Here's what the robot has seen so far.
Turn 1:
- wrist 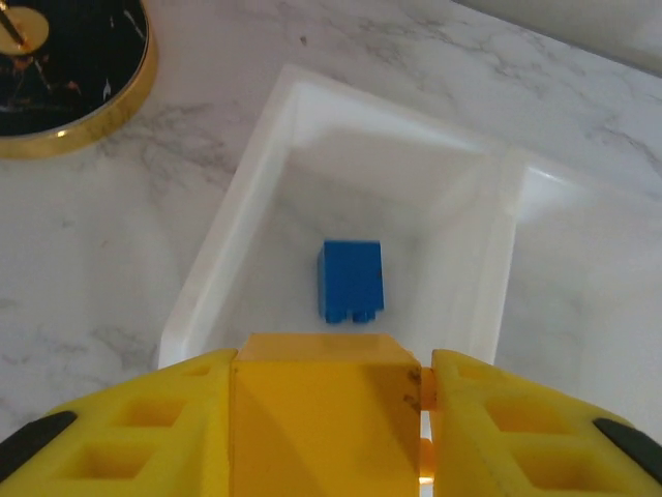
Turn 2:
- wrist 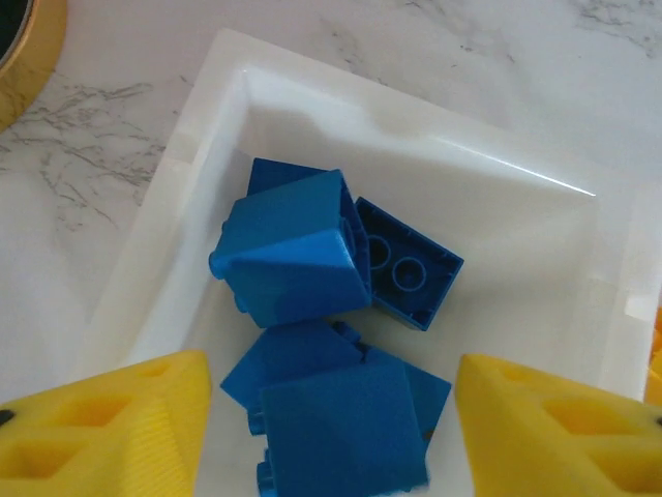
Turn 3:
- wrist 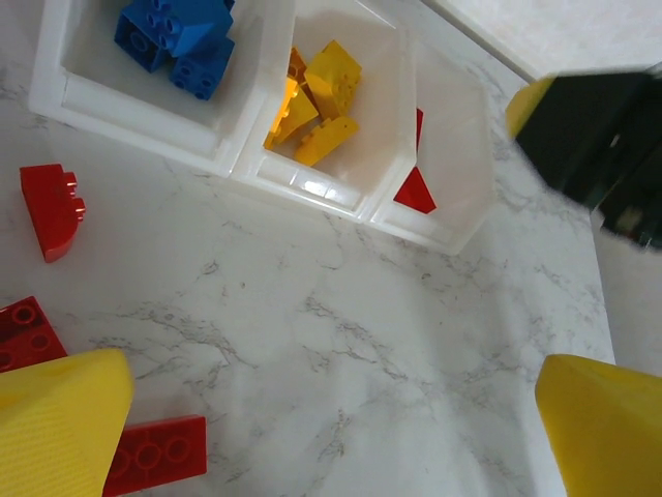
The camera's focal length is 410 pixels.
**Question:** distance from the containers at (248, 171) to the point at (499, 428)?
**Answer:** I'd say 0.369 meters.

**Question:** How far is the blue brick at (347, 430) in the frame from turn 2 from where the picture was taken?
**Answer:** About 0.104 meters.

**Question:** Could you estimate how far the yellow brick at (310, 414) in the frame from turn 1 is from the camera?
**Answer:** Looks like 0.079 meters.

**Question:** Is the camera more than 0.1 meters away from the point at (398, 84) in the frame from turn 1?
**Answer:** Yes

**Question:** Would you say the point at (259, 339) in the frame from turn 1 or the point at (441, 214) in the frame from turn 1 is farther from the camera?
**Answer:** I'd go with the point at (441, 214) in the frame from turn 1.

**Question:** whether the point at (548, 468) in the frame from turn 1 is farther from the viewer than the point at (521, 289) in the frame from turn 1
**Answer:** No

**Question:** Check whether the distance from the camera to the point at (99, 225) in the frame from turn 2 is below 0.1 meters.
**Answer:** No

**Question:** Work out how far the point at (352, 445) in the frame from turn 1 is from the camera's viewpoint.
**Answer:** Close to 0.079 meters.

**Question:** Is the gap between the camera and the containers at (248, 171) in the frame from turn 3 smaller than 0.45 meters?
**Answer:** Yes

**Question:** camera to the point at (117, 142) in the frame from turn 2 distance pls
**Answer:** Estimated at 0.177 meters.

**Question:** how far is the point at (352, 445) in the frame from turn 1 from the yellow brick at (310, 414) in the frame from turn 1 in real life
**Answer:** 0.010 meters

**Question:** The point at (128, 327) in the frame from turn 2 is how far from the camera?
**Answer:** Depth: 0.092 meters.

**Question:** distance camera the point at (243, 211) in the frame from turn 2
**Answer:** Around 0.127 meters.

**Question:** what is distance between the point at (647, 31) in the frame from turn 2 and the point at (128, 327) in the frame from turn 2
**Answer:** Looks like 0.279 meters.

